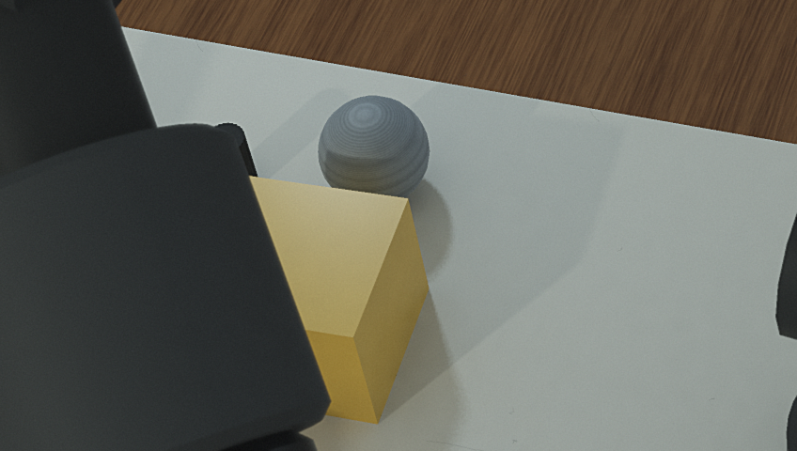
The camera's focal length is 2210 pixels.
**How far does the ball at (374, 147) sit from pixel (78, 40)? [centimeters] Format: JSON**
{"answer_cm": 34.9}

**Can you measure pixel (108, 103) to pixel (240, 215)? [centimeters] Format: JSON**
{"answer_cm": 3.8}

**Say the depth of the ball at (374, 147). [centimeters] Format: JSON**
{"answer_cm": 82.3}

